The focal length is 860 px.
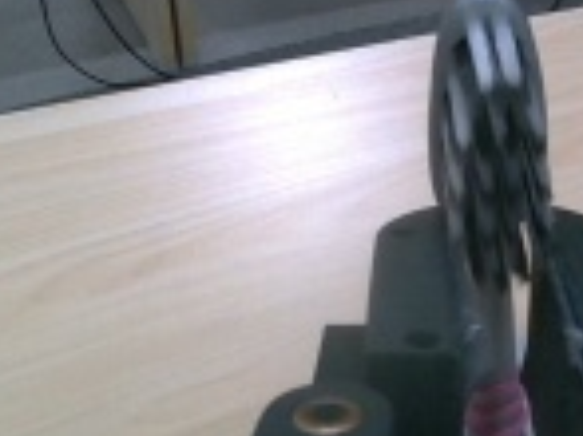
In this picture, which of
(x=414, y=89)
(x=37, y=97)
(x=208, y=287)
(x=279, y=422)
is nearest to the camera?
(x=279, y=422)

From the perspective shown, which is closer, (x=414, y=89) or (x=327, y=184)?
(x=327, y=184)

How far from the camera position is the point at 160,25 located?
59.49 inches

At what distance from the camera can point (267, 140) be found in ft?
1.21

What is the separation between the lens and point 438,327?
0.08 m

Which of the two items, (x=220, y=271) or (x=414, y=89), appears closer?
(x=220, y=271)

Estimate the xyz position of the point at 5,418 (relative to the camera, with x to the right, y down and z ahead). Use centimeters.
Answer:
(-8.4, 6.0, 26.9)

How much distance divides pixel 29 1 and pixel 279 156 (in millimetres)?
1235

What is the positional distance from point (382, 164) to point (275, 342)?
0.10 m

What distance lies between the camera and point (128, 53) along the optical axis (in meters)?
1.54

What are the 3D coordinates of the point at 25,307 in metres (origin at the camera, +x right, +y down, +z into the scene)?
(-0.087, 0.030, 0.302)

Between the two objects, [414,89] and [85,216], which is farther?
[414,89]

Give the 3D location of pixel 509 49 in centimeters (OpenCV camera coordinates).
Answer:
(2.3, -1.8, 8.9)

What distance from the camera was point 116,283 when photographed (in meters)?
0.31

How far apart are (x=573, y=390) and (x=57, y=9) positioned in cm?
151.3

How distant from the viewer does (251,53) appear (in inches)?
62.22

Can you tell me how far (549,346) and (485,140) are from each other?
0.075 feet

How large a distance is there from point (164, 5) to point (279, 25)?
24.2 cm

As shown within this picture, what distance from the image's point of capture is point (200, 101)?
0.39 meters

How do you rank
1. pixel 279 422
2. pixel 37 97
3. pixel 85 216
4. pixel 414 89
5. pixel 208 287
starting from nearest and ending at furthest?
pixel 279 422, pixel 208 287, pixel 85 216, pixel 414 89, pixel 37 97

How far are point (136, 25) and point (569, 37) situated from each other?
116.9 centimetres

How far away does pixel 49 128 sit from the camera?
375 mm

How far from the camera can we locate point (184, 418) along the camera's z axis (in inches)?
10.50
